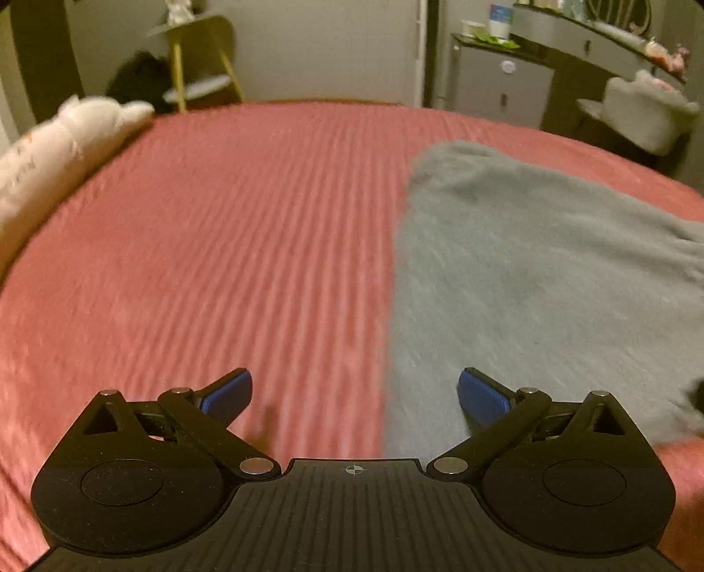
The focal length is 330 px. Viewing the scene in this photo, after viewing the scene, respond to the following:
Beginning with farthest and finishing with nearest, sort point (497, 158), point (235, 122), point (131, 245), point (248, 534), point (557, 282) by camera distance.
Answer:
point (235, 122) > point (131, 245) > point (497, 158) > point (557, 282) > point (248, 534)

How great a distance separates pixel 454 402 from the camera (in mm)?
153

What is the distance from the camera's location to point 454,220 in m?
0.210

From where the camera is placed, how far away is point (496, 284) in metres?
0.191

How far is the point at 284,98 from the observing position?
5.425ft

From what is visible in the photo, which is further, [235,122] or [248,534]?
[235,122]

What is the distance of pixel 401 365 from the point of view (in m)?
0.171

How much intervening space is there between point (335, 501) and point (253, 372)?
6.14 inches

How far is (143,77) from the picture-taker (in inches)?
49.69

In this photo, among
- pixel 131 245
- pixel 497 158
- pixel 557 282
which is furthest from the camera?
pixel 131 245

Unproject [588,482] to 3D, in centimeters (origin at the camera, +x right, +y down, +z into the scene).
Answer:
(4.7, 3.9, 4.6)

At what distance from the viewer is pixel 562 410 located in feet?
0.261

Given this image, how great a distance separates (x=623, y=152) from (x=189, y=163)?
1.612 m

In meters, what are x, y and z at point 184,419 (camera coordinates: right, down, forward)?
(-0.047, 0.035, 0.077)

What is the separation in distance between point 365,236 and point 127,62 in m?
2.069

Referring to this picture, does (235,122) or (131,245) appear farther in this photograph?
(235,122)

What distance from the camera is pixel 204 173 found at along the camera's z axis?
351 mm

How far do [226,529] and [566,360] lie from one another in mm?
194

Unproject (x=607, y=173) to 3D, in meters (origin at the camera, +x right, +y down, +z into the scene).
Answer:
(0.369, -0.170, 0.357)

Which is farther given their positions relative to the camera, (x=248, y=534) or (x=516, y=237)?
(x=516, y=237)

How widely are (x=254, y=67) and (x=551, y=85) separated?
1.549m

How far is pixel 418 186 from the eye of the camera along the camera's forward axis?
0.232 meters

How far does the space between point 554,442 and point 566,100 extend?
1575 mm
